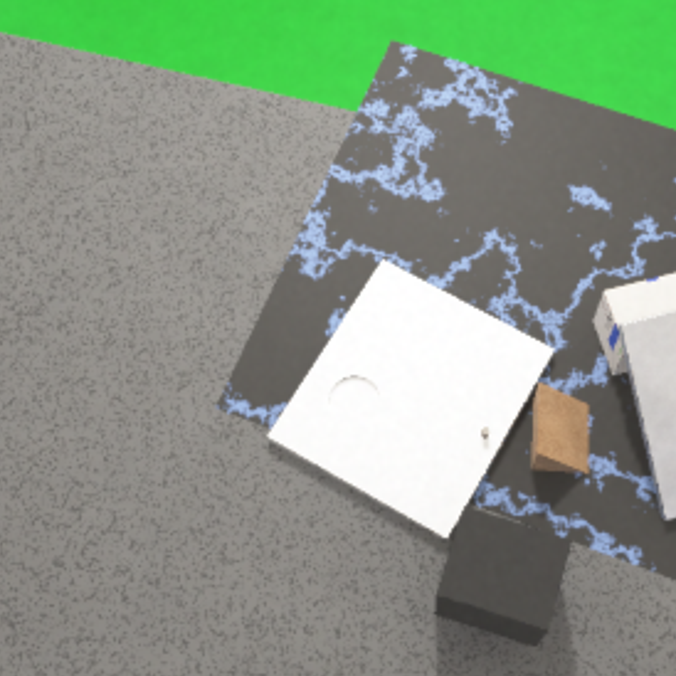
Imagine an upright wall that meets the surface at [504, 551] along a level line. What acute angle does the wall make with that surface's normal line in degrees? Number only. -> 0
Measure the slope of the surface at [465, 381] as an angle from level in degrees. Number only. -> 0
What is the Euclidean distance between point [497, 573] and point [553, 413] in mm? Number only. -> 166
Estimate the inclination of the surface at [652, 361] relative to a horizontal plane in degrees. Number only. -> 26
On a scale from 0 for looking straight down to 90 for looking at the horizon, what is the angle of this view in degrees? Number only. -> 22
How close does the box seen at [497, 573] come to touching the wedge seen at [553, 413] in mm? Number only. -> 71
